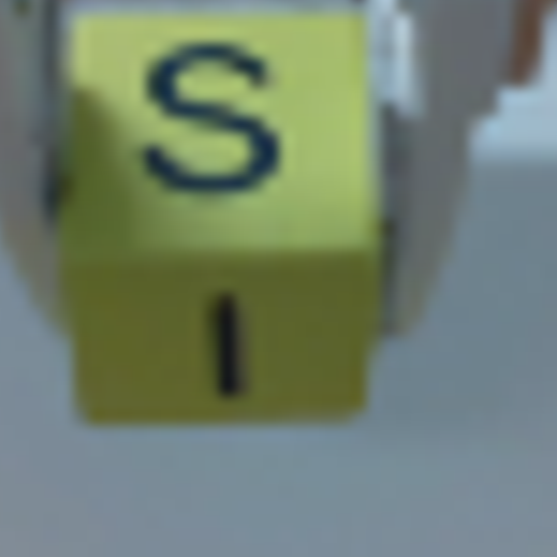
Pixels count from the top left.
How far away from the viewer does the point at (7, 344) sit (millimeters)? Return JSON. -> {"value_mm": 247}
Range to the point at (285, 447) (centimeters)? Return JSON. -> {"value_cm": 25.0}
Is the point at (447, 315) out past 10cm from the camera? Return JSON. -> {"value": true}
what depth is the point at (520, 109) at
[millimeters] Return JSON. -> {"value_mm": 242}
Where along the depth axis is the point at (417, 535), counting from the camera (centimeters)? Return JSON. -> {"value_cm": 25.5}
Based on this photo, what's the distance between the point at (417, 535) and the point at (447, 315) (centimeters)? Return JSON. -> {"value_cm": 3.9}
